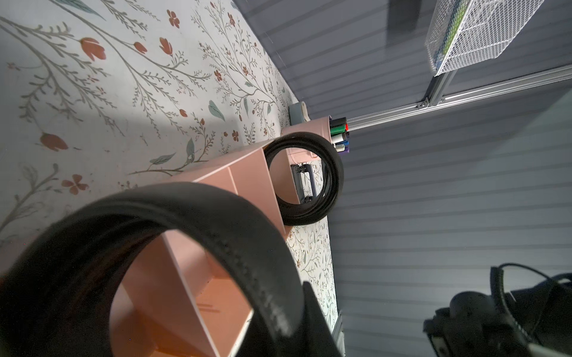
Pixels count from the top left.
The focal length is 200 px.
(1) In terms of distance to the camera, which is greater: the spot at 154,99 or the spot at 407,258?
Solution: spot at 407,258
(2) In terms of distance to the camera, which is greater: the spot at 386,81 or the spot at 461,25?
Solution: spot at 386,81
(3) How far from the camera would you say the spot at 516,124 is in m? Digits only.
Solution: 0.680
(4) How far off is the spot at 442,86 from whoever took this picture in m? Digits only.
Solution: 0.653
